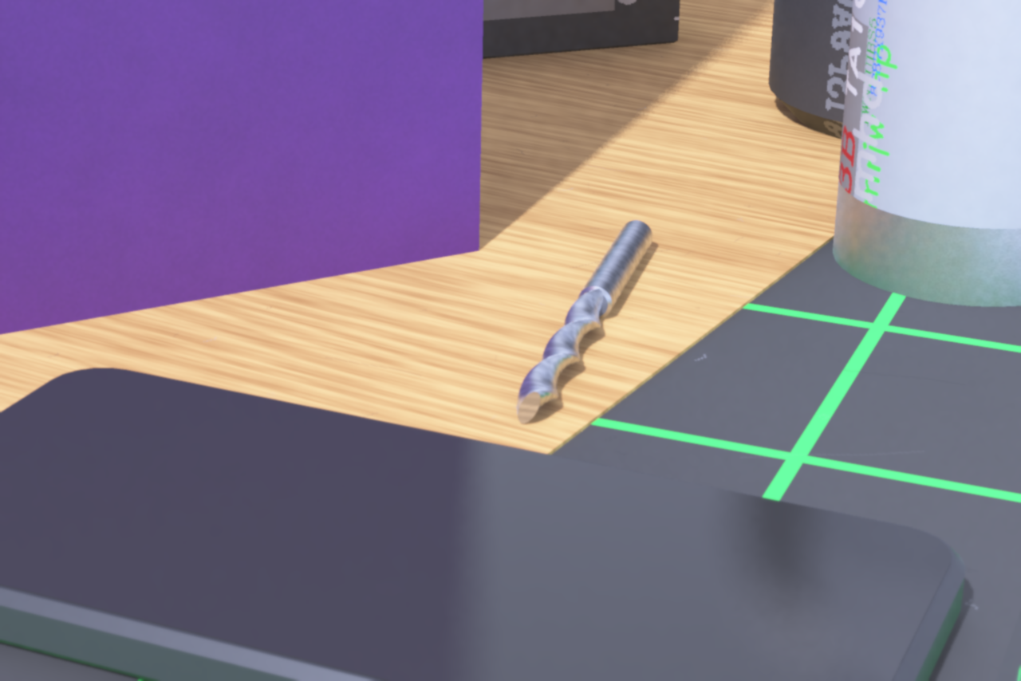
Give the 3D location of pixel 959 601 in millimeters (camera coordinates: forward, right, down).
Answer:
(285, 59, 34)

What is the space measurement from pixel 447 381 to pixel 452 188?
6.1cm

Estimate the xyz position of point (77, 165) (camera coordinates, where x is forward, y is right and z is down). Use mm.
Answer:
(367, -73, -30)

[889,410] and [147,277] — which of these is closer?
[889,410]

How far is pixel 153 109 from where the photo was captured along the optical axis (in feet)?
1.216

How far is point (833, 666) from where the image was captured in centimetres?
26.1

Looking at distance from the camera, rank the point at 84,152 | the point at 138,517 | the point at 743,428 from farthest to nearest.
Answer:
the point at 84,152 → the point at 743,428 → the point at 138,517

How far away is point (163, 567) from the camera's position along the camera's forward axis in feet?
0.917

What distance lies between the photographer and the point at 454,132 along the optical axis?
0.402 meters

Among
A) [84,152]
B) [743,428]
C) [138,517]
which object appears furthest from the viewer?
[84,152]

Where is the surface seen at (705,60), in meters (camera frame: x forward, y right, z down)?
(0.545, 0.049, -0.070)

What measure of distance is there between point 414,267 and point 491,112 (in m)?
0.102

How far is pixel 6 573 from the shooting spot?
10.91 inches

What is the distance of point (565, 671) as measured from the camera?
25.8 centimetres

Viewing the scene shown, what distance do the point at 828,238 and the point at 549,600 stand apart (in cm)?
17.0

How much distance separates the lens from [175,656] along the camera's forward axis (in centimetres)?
26.5

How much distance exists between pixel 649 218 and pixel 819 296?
0.049 meters

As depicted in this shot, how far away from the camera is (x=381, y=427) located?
1.050 feet

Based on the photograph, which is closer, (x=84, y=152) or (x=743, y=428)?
(x=743, y=428)

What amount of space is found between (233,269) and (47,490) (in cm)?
9.7

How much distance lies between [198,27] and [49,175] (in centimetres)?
3.5

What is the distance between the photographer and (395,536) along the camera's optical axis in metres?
0.289
